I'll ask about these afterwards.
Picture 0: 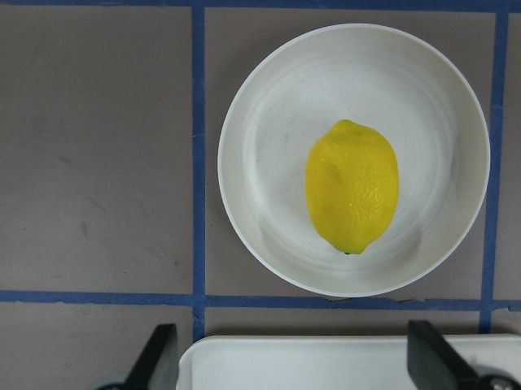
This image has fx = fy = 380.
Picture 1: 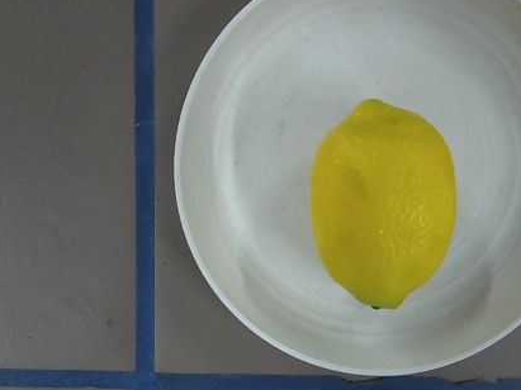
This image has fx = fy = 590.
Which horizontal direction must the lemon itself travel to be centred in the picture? left
